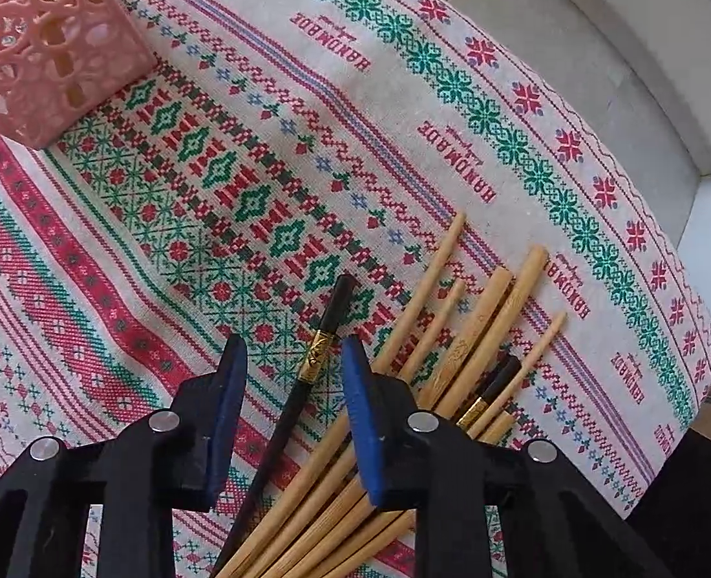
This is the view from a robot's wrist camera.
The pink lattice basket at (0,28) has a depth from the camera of 0.063 m.
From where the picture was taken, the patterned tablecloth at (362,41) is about 0.128 m away.
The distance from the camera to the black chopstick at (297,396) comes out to 0.130 m.
